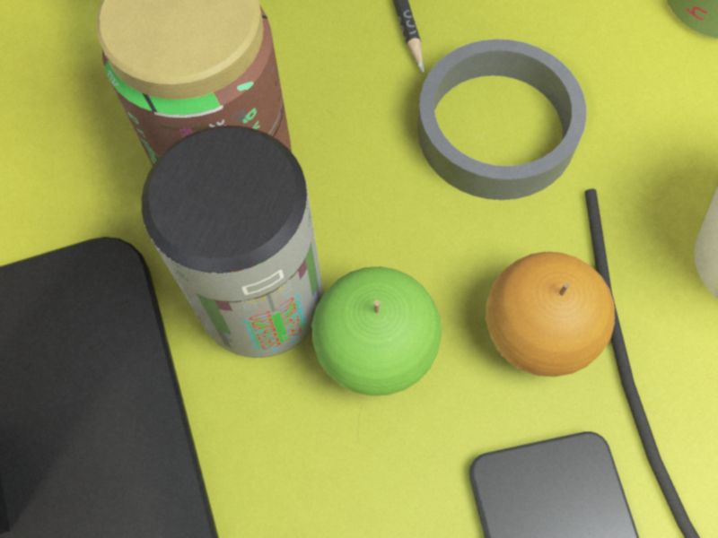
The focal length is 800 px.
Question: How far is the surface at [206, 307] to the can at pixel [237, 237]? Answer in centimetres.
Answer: 5.5cm

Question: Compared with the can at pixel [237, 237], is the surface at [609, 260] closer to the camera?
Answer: No

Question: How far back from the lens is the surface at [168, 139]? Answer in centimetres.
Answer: 37.4cm

